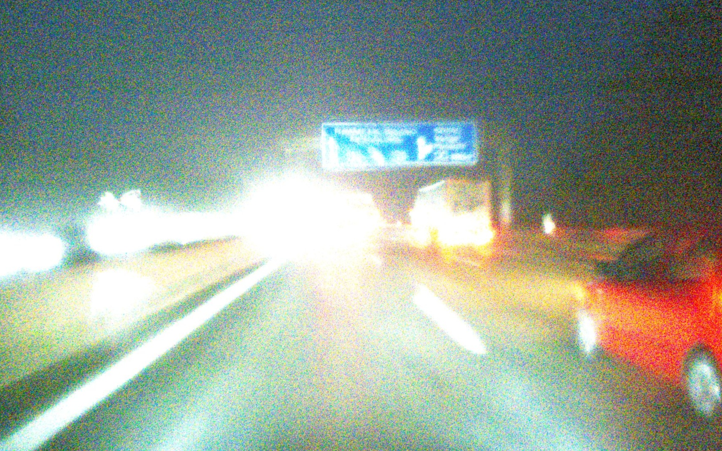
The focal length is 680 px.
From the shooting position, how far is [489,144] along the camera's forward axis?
58476mm

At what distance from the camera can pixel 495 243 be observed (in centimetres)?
3935

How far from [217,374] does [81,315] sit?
2.82 m

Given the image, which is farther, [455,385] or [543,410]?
[455,385]

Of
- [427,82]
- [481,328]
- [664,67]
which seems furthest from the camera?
[427,82]

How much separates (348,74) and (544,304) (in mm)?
45795

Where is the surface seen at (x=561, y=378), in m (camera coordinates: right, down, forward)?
(2.05, 1.49, 7.06)

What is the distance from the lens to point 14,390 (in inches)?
254

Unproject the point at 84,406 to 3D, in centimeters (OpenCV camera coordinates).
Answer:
(-236, 147, 582)

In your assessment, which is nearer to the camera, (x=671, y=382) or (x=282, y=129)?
(x=671, y=382)

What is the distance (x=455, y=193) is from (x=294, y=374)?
3273 cm

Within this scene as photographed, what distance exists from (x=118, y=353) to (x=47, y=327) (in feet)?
2.85

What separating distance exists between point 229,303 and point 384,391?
763 centimetres

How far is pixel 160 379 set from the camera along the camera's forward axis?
6934mm

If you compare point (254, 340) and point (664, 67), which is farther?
point (664, 67)

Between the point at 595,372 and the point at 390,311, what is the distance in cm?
545

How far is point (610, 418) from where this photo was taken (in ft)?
18.4

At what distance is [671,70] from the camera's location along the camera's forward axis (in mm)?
33651

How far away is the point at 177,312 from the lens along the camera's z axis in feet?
39.5

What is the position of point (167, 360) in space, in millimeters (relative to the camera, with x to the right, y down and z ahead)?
(-2227, 1488, 7866)

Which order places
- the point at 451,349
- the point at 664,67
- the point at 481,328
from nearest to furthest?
the point at 451,349 → the point at 481,328 → the point at 664,67

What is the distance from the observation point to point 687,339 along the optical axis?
18.6 feet

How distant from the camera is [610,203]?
3841 cm
